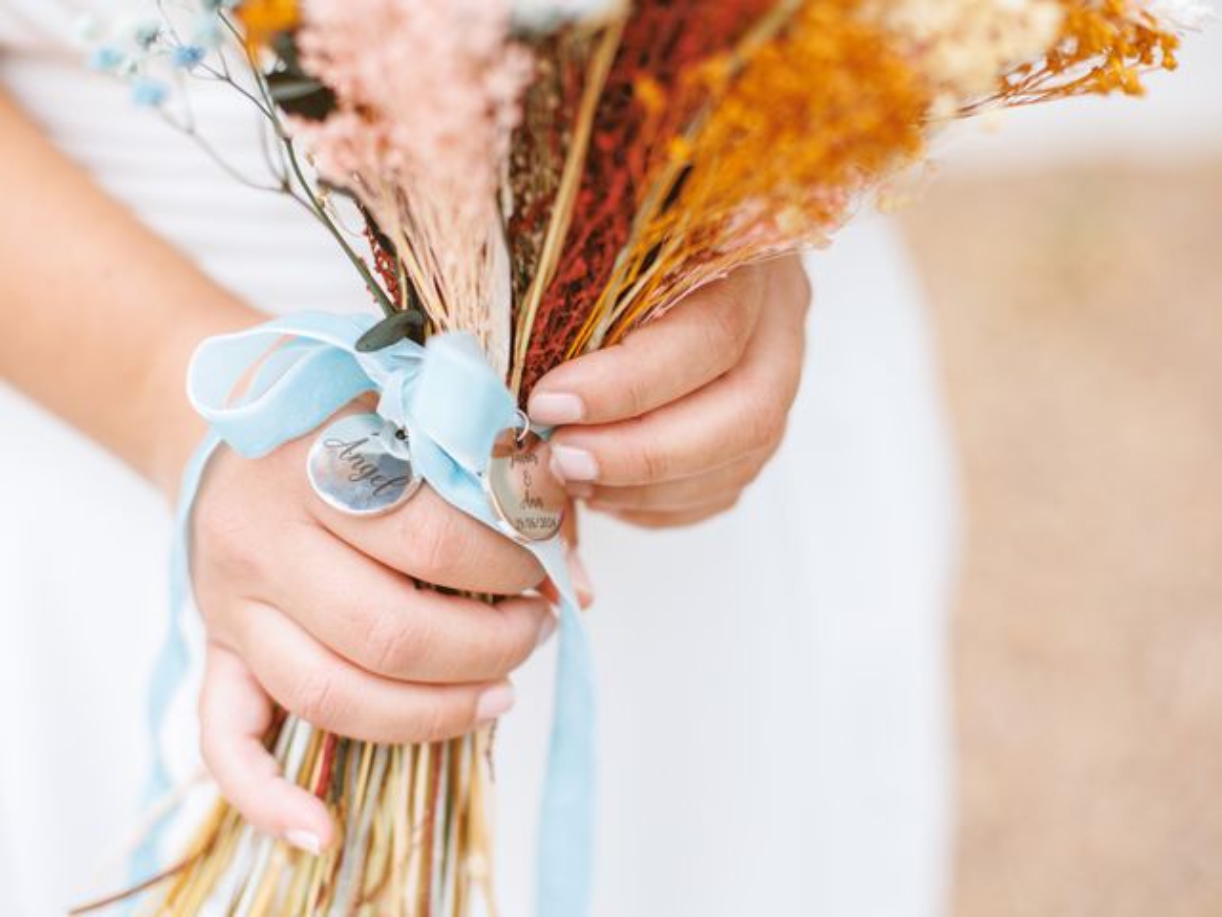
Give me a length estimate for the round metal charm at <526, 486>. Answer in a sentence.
Judging from the image, the round metal charm at <526, 486> is about 0.024 m long.
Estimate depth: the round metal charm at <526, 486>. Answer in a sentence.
The depth of the round metal charm at <526, 486> is 0.408 m.
